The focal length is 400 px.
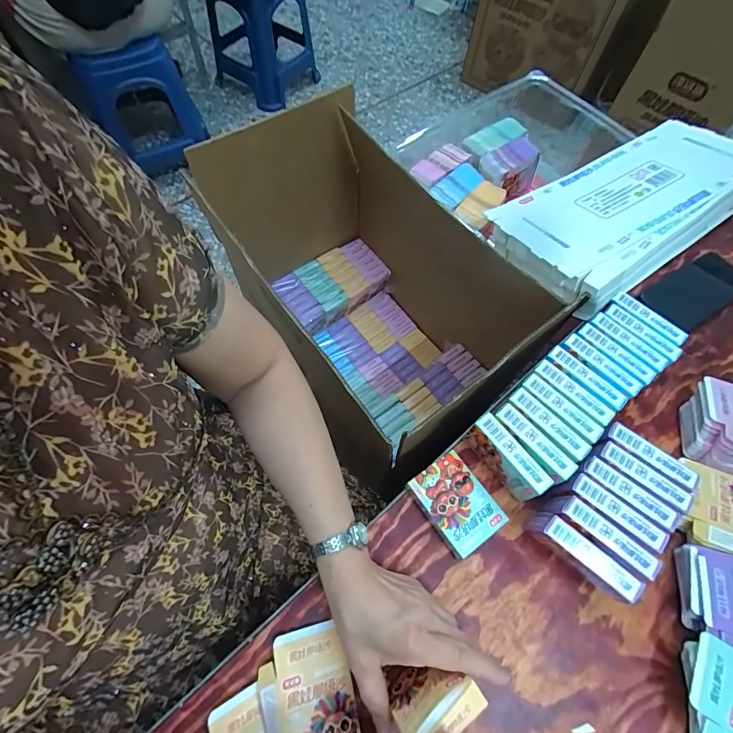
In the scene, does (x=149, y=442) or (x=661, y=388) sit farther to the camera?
(x=661, y=388)

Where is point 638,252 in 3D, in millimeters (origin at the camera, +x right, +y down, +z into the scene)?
(375, -157, 553)

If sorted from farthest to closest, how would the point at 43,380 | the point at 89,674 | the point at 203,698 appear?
the point at 203,698
the point at 89,674
the point at 43,380

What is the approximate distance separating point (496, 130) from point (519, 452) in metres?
0.721

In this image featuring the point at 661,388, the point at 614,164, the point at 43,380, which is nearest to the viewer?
the point at 43,380

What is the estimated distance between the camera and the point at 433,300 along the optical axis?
87.8 centimetres

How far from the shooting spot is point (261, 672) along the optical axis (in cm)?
36.4

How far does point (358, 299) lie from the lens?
3.320ft

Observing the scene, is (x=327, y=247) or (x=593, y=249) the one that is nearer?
(x=593, y=249)

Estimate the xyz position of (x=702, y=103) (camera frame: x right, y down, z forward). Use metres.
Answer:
(0.953, -0.747, 1.140)

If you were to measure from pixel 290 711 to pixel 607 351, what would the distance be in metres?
0.478

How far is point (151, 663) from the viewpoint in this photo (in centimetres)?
35.4

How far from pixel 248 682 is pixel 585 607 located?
33.7 cm

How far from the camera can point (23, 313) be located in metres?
0.178

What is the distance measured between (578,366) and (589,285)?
139mm

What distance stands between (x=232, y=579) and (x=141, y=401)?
0.926ft

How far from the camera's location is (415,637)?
1.025ft

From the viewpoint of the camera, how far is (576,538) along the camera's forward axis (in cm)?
37.6

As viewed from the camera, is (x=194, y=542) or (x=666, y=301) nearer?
(x=194, y=542)

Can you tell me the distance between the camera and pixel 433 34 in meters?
1.964

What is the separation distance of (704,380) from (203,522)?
585 millimetres

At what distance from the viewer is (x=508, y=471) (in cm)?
41.9

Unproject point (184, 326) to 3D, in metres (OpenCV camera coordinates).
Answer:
(-0.121, -0.027, 0.267)
